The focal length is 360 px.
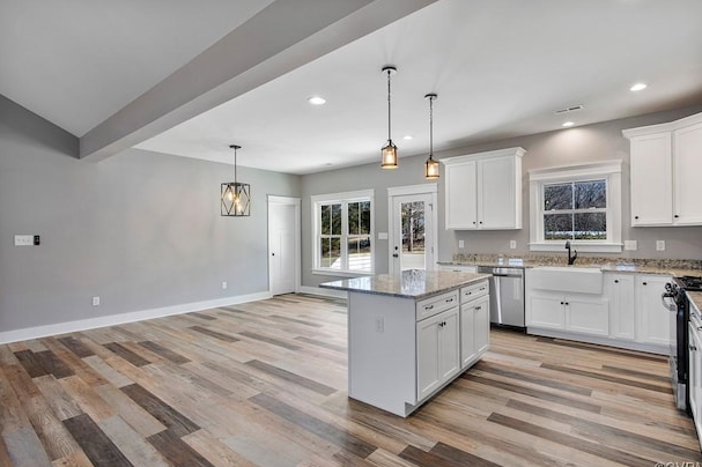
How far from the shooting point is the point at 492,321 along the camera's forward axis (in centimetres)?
489

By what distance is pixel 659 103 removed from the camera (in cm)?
388

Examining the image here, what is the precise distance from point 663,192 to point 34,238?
7.50 m

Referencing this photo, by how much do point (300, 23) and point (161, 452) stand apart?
2633 millimetres

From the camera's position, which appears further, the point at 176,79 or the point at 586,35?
the point at 176,79

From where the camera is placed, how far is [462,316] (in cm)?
315

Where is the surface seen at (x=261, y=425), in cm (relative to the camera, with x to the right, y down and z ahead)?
(-61, 132, 250)

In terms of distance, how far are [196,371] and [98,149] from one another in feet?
10.1

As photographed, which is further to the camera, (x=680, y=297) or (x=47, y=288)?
(x=47, y=288)

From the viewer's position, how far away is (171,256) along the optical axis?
19.8 ft

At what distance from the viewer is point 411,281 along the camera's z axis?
315 centimetres

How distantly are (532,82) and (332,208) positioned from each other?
4.96 metres

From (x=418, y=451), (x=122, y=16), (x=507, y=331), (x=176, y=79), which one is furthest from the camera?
(x=507, y=331)

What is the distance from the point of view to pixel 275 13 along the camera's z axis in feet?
7.16

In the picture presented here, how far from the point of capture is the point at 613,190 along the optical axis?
4457 millimetres

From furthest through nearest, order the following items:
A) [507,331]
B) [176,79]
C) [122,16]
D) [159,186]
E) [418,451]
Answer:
[159,186]
[507,331]
[176,79]
[122,16]
[418,451]

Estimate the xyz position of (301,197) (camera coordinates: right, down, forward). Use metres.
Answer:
(-1.10, -0.81, 8.16)

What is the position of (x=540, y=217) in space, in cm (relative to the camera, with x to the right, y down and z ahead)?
(265, -22, 504)

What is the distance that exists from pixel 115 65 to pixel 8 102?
2.54 m

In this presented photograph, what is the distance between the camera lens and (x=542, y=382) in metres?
3.12

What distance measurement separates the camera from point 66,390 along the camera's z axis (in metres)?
3.11

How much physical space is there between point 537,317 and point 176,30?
4.73 m

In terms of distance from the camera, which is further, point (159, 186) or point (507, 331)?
point (159, 186)
